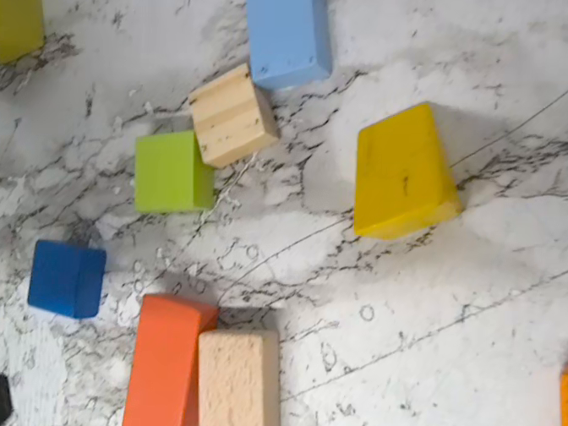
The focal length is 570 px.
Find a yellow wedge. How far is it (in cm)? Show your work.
Pixel: (399, 174)
Opposite edges: (355, 188), (447, 159)
Apparent span = sqrt((447 - 355)**2 + (188 - 159)**2) = 96 px
Real span ~ 3.1 cm
Depth = focal length * real span / apparent span = 570 * 3.1 / 96 = 18.4 cm
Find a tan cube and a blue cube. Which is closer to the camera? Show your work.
Tan cube: pixel (233, 114), depth ~ 22.6 cm
Blue cube: pixel (68, 277), depth ~ 25.3 cm
Compare the depths: 22.6 < 25.3
Answer: tan cube
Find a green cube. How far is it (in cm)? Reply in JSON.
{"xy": [171, 174], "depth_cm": 23.4}
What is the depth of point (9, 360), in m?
0.285
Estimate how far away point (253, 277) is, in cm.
23.3
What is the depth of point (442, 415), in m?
0.199
